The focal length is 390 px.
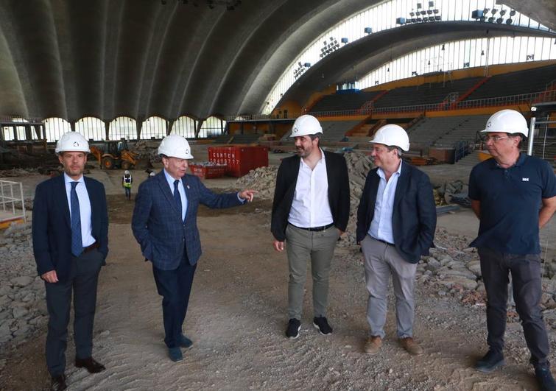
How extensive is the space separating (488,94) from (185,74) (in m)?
33.8

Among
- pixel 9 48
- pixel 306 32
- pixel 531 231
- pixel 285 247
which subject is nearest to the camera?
pixel 531 231

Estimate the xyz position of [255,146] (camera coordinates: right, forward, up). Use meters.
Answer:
(-1.11, 19.83, 2.45)

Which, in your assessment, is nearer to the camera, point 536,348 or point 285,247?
point 536,348

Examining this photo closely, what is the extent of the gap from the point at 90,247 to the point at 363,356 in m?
2.56

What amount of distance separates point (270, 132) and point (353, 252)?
48.4 meters

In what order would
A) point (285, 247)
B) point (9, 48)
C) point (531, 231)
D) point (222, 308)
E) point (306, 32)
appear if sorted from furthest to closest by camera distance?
point (306, 32) > point (9, 48) > point (285, 247) > point (222, 308) > point (531, 231)

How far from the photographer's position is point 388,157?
3.35 meters

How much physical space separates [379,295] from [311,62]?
53.5 metres

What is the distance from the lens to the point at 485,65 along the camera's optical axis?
4450 centimetres

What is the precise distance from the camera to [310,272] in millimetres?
6270

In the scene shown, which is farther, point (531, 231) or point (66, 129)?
point (66, 129)

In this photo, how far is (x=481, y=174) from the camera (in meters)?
3.19

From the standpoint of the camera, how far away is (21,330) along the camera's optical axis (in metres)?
4.51

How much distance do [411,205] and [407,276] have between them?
63cm

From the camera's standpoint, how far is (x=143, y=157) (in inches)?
1045

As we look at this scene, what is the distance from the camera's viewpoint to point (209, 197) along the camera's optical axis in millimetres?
3711

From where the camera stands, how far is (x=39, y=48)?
132 ft

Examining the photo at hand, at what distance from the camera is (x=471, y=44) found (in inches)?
1841

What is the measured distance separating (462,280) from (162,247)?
4075 mm

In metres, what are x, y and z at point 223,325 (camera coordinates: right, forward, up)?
(-0.59, 4.26, -1.41)

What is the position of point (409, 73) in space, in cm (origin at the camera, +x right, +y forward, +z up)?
(1807, 5416, 1685)
